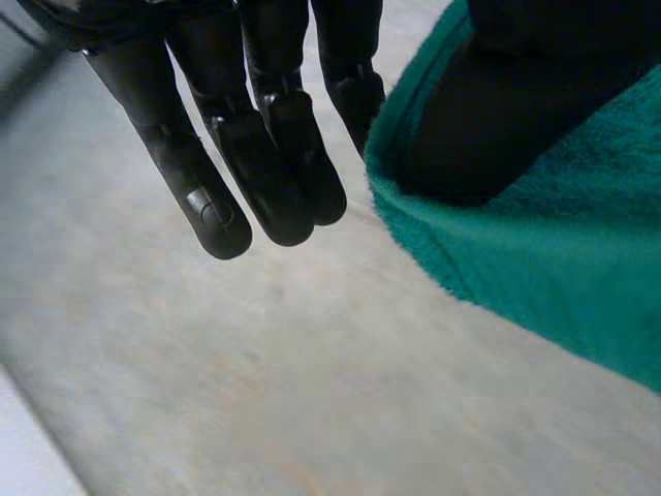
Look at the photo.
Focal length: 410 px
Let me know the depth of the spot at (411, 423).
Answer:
I'd say 19.2 inches.
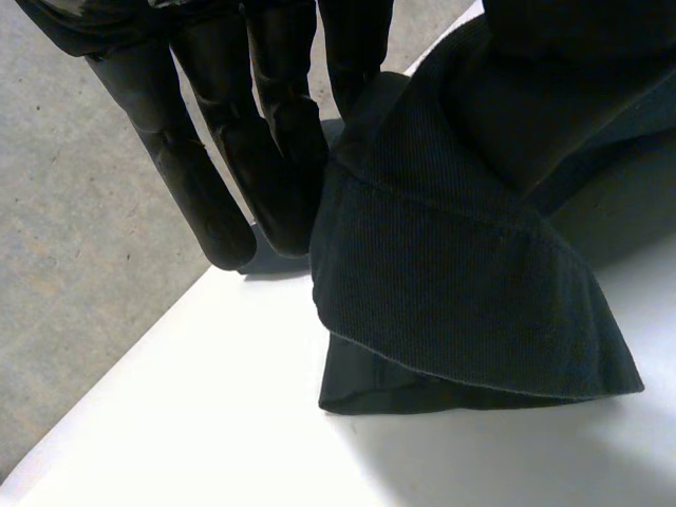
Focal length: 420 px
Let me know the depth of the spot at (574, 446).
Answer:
I'd say 5.6 inches.
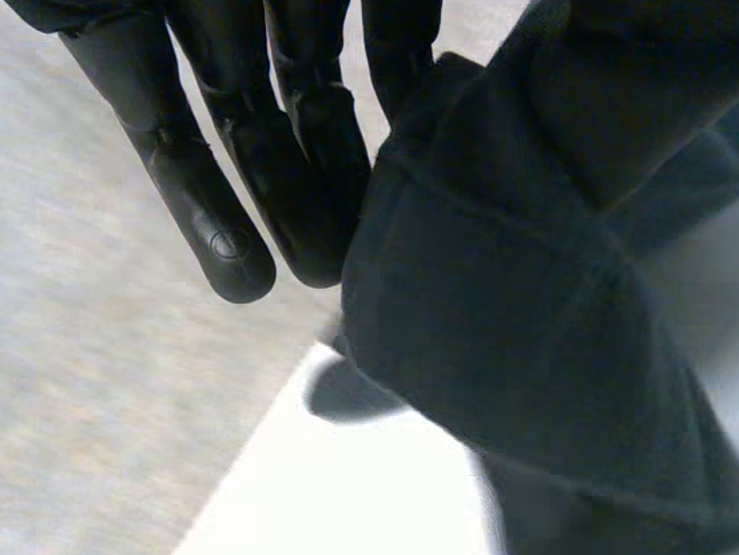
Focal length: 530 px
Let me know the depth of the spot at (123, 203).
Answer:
I'd say 24.6 inches.
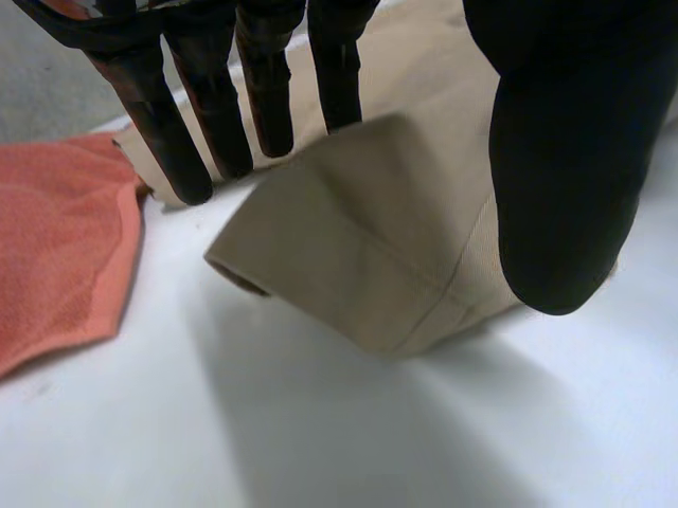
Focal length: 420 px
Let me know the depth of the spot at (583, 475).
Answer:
I'd say 4.5 inches.
